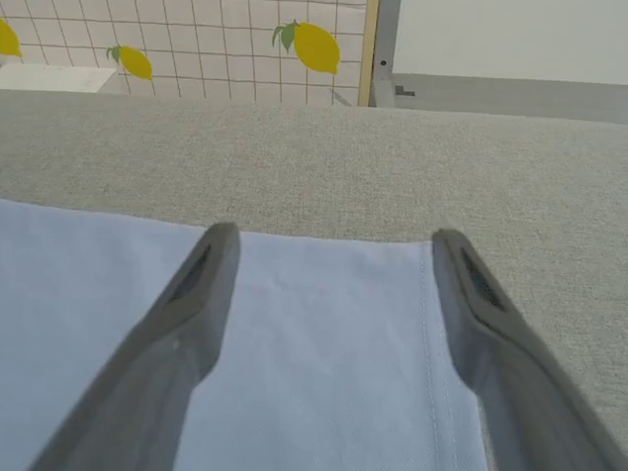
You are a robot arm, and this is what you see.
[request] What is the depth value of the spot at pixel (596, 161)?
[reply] 13.4 inches
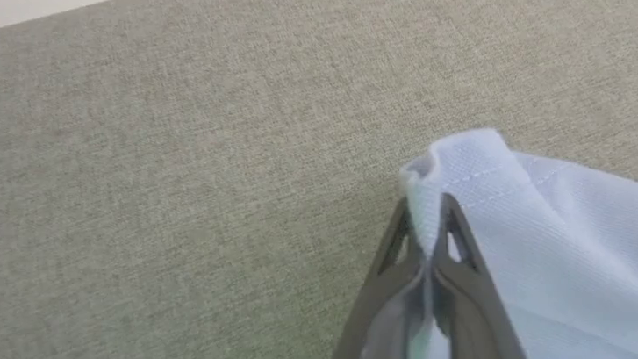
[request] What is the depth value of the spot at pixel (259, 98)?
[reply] 6.5 inches
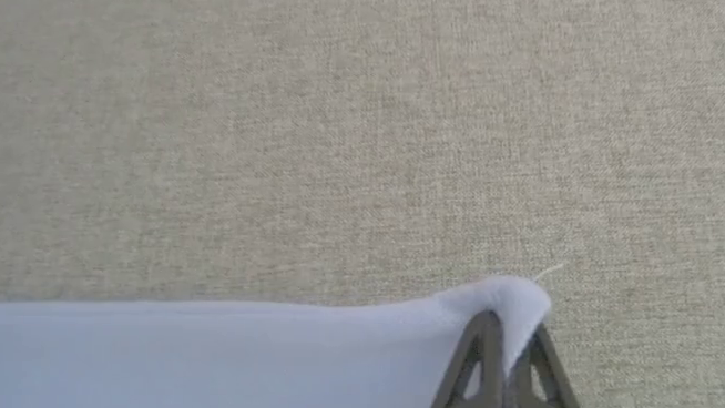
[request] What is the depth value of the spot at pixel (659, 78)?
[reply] 6.2 inches
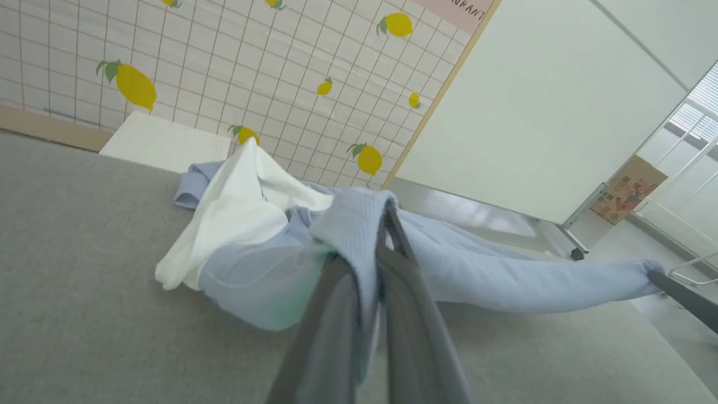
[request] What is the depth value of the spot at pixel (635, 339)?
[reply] 18.7 inches
